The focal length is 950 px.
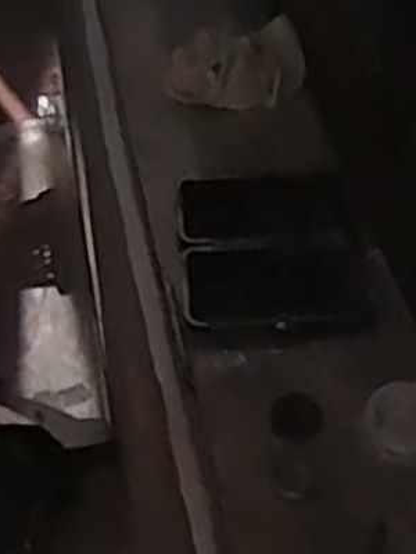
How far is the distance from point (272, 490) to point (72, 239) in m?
1.548

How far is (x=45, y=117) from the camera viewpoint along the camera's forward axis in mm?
2192

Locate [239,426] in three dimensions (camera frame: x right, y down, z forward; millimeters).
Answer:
(18, 86, 543)

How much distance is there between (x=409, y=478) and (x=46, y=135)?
5.942 ft

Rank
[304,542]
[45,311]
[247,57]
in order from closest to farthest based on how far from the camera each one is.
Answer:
[304,542] → [247,57] → [45,311]

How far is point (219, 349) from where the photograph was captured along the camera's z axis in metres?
0.582

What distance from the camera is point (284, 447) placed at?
1.740 feet

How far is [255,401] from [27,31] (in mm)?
1532

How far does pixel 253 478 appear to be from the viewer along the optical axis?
0.519 m

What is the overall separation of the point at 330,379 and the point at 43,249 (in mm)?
1488

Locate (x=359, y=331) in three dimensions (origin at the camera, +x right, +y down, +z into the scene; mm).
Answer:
(94, 34, 588)

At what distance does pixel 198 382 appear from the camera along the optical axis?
22.16 inches

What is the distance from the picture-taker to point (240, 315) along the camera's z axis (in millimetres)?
598

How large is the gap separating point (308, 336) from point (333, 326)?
1.8 centimetres

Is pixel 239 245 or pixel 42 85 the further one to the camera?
pixel 42 85

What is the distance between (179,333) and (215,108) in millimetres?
230

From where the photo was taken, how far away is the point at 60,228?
2.045 metres

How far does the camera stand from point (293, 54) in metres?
0.793

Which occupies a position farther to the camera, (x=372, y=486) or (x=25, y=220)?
(x=25, y=220)

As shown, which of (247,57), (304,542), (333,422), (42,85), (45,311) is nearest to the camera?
(304,542)

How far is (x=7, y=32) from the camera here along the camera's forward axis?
1.914 metres

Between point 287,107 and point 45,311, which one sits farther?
point 45,311

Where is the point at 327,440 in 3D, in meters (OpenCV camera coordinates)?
(0.068, 0.092, 0.529)
